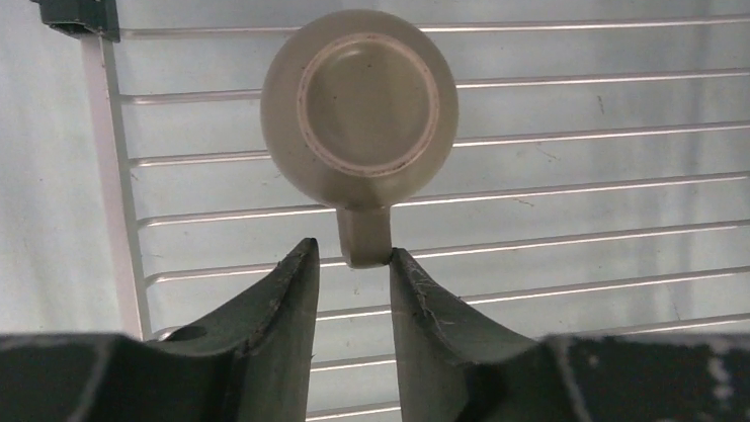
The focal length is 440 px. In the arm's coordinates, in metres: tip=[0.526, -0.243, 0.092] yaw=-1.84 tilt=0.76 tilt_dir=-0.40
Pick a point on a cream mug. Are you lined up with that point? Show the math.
Cream mug: at (360, 91)
Spot straight below the gripper: (351, 256)
Offset right in the image ≈ 0.000 m
Offset up in the image ≈ 0.052 m
Image right, in the arm's axes = (cos(yaw), sin(yaw)) = (cos(-1.84), sin(-1.84)) = (-0.266, -0.964)
Image up, in the arm's axes = (-sin(yaw), cos(yaw)) = (0.964, -0.266)
Move = offset right · image right + offset up · image up = 0.000 · (-0.266, -0.964) + 0.052 · (0.964, -0.266) = (0.050, -0.014) m
Goal = tip + move = (0.526, -0.243) + (0.050, -0.014) = (0.576, -0.257) m
Distance to move = √(0.050² + (-0.014)²) = 0.052 m
Lined up (within 0.02 m)? 0.052 ≥ 0.02, so no
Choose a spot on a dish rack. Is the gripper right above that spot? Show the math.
Dish rack: at (593, 221)
Spot straight below the gripper: (351, 256)
Offset right in the image ≈ 0.147 m
Offset up in the image ≈ -0.004 m
Image right, in the arm's axes = (cos(yaw), sin(yaw)) = (cos(-1.84), sin(-1.84)) = (-0.266, -0.964)
Image up, in the arm's axes = (-sin(yaw), cos(yaw)) = (0.964, -0.266)
Move = offset right · image right + offset up · image up = 0.147 · (-0.266, -0.964) + (-0.004) · (0.964, -0.266) = (-0.043, -0.141) m
Goal = tip + move = (0.526, -0.243) + (-0.043, -0.141) = (0.483, -0.384) m
Distance to move = √((-0.043)² + (-0.141)²) = 0.147 m
Lined up (within 0.02 m)? 0.147 ≥ 0.02, so no
